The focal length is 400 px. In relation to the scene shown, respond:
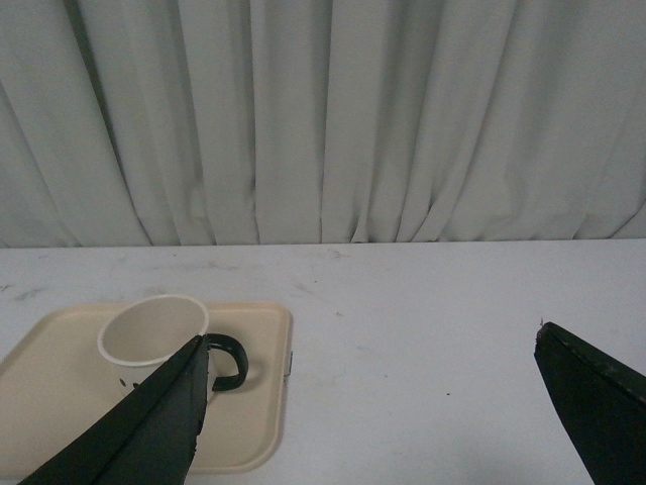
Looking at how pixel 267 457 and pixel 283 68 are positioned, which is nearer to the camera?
pixel 267 457

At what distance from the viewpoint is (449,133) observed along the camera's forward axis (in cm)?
53.0

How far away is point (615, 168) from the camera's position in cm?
56.9

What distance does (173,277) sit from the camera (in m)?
0.58

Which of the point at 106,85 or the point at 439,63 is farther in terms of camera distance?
the point at 106,85

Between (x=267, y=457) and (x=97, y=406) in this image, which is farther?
(x=97, y=406)

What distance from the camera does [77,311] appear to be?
512 mm

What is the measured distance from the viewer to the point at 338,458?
1.129 feet

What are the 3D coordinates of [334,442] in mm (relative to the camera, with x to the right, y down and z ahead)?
(10, 174, 357)

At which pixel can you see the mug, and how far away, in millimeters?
(152, 334), 410 millimeters

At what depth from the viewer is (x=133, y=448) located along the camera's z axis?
0.07 metres

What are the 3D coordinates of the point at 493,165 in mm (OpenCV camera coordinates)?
(240, -116, 567)

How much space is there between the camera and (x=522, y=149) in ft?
1.82

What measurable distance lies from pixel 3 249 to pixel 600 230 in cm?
97.7

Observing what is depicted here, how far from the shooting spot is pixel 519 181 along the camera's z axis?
583mm

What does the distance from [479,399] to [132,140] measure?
0.53m

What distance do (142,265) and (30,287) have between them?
0.496 feet

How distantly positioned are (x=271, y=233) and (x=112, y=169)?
0.24 metres
